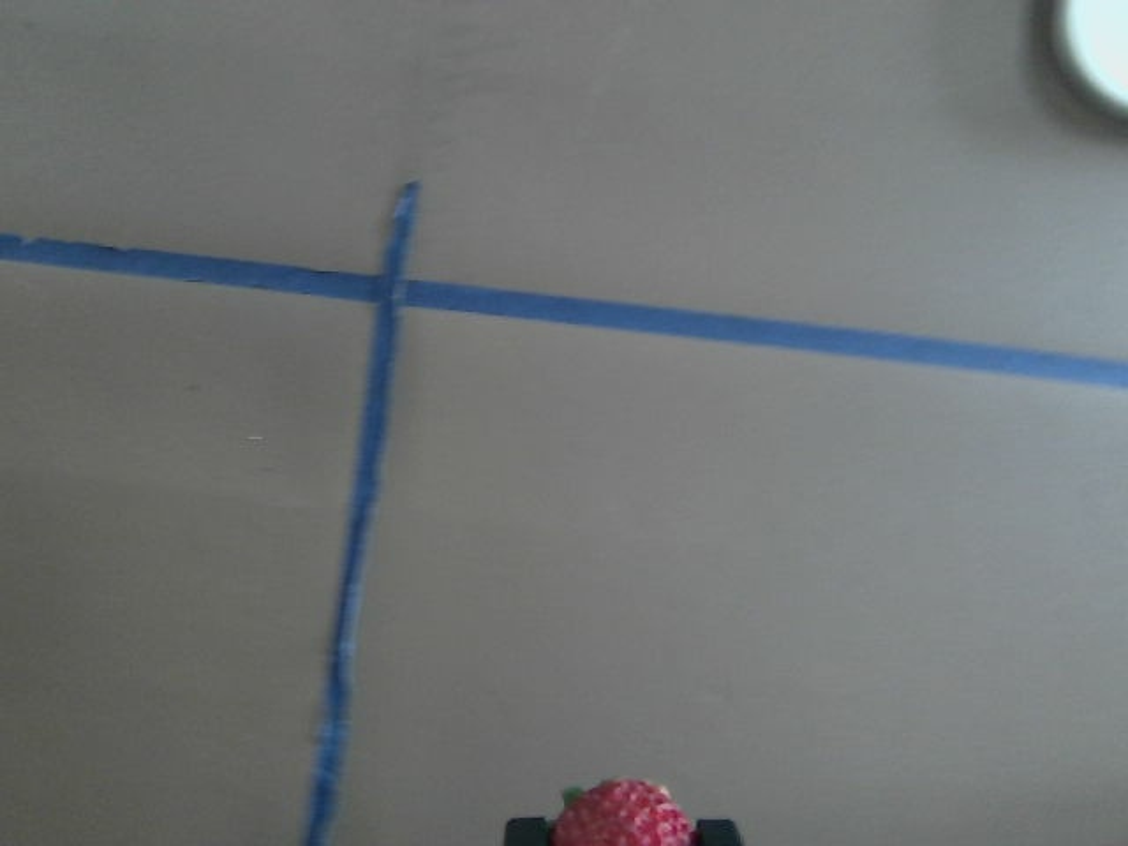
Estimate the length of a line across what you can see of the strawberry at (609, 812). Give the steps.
Actual size ≈ 2.1 cm
Edges: (563, 812), (681, 812)
Size in the image = 681 - 563 = 118 px
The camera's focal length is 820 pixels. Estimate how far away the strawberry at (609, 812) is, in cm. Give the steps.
Depth = focal length × actual size / size in the image = 820 × 2.1 / 118 = 14.6 cm
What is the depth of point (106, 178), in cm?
29.7
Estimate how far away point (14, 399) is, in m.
0.297
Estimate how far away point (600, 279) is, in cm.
30.1
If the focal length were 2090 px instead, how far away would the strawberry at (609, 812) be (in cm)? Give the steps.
Depth = focal length × actual size / size in the image = 2090 × 2.1 / 118 = 37.2 cm
